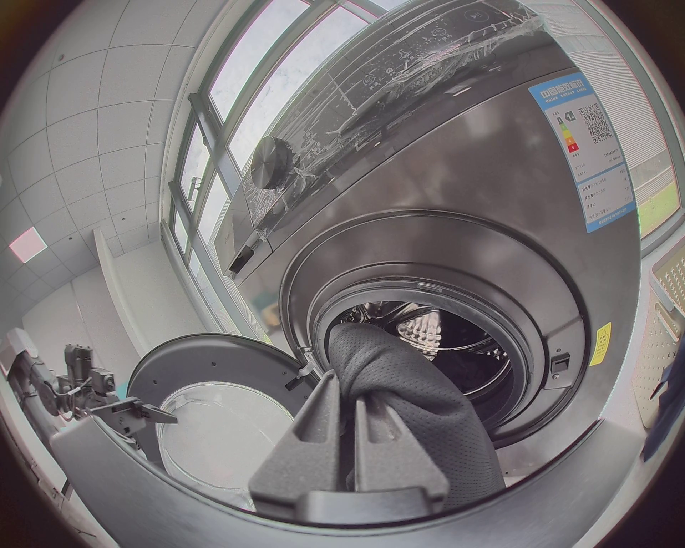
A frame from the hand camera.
I need to know if the spot at pixel x=491, y=266 is closer than 6 cm to the camera.
no
Which one is less deep in the scene, the spot at pixel x=207, y=175 or the spot at pixel x=475, y=314?
the spot at pixel x=475, y=314
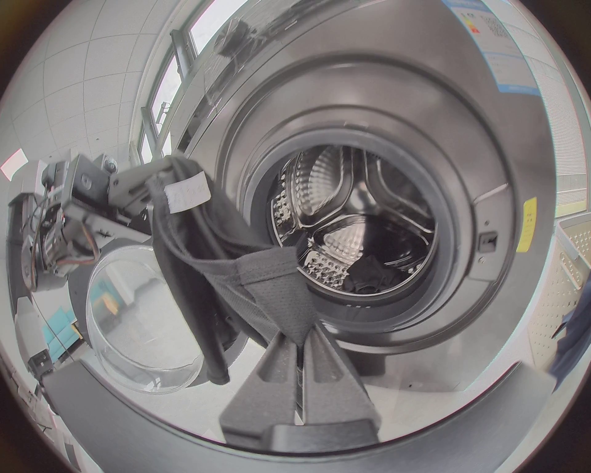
I need to know if the drum at x=357, y=202 is closer than 70 cm to the camera.
yes
Which one is less deep in the scene, the spot at pixel x=291, y=197 or the spot at pixel x=252, y=189?
the spot at pixel x=252, y=189
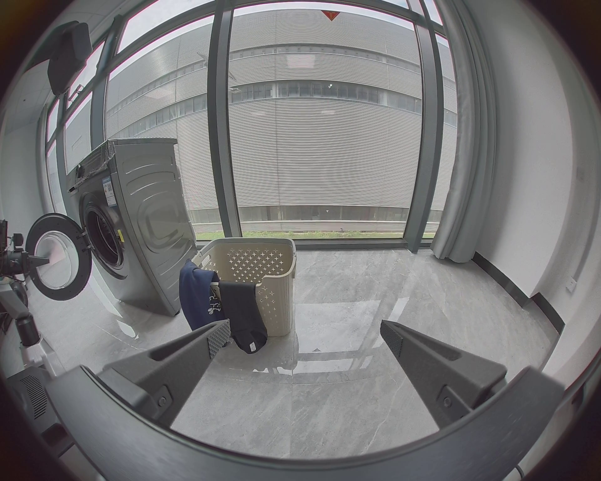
I need to know if the basket at x=263, y=263 is closer than 140 cm to the camera.
yes
Which one is less deep in the scene, the spot at pixel x=299, y=224 or the spot at pixel x=188, y=316?
the spot at pixel x=188, y=316
